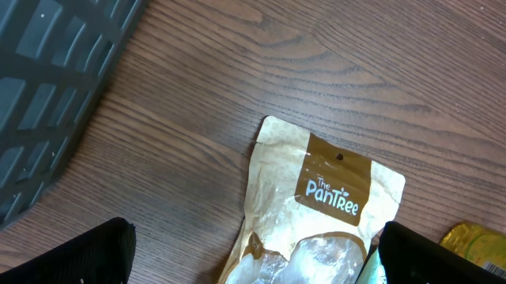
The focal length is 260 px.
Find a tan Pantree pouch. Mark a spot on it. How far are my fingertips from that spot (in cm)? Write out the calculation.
Where the fingertips would meet: at (250, 233), depth ≈ 9.5 cm
Tan Pantree pouch: at (324, 193), depth ≈ 21.4 cm
Ahead = object depth − fingertip depth = 21.4 − 9.5 = 11.9 cm
Right of the fingertips ≈ 6.0 cm
Down from the fingertips ≈ 0.9 cm
Distance = √(ahead² + right² + down²) = √(11.9² + 6.0² + 0.9²) = 13.4 cm
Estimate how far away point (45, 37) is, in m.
0.13
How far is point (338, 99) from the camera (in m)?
0.24
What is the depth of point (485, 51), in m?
0.25
